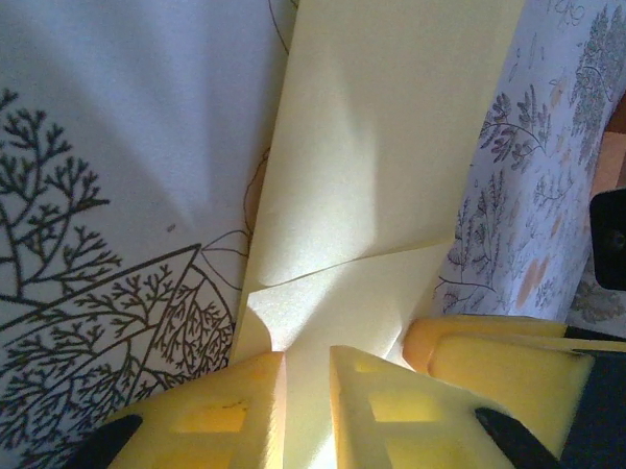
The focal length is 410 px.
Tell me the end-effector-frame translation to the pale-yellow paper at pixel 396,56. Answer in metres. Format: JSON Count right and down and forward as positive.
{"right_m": 0.020, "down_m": -0.065, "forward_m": 0.031}
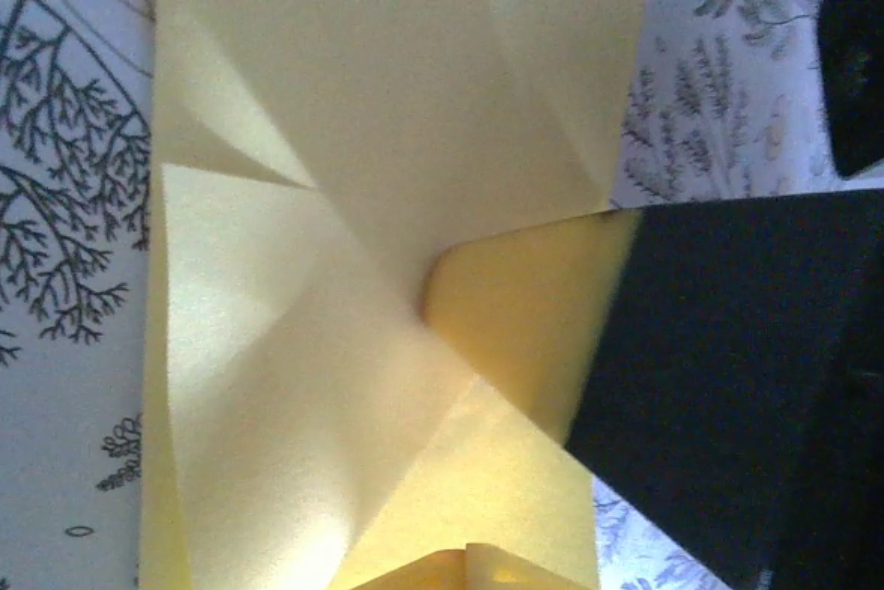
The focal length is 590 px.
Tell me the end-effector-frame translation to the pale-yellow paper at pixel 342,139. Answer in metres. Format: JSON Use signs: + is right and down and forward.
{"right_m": -0.020, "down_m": -0.063, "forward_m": 0.029}
